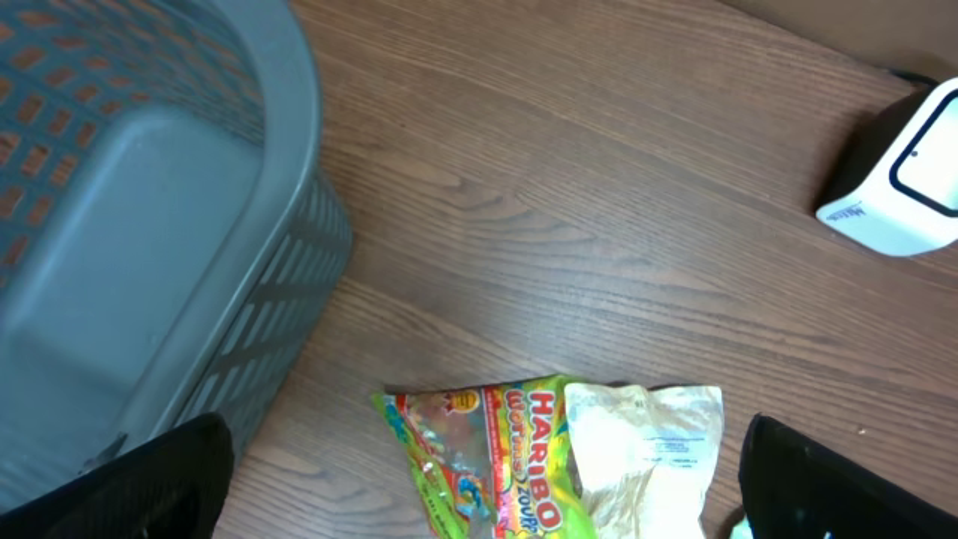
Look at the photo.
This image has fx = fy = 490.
Where along the depth axis is the grey basket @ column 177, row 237, counting from the camera? Reply in plain English. I'd estimate 0.433 m.
From where this photo was taken, how far away is the packet @ column 484, row 434? Reply in plain English. 0.388 m.
If I wanted my jaws lined up with the grey basket, how far would I slide sideways? Reply in plain English. Should be 0.275 m left.
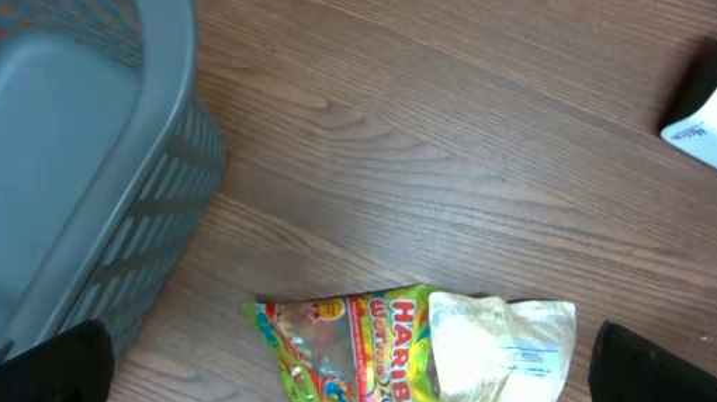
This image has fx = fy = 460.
Where along the depth axis is the grey basket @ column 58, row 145, counting from the camera? Reply in plain English. I'd estimate 0.433 m.
From where this photo was taken, how far away is the packet @ column 349, row 342? Reply in plain English. 0.388 m.
If I wanted my jaws lined up with the grey basket, how far would I slide sideways? Reply in plain English. Should be 0.278 m left.
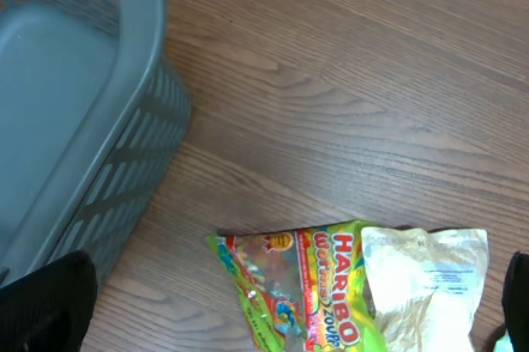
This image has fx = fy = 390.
Where along the depth axis is the basket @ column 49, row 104, counting from the camera? Reply in plain English. I'd estimate 0.425 m.
From where this photo was taken, how far away is the candy bag @ column 295, row 268? Reply in plain English. 0.392 m.
If I wanted my jaws lined up with the pale pouch, how far would I slide sideways? Reply in plain English. Should be 0.128 m right.
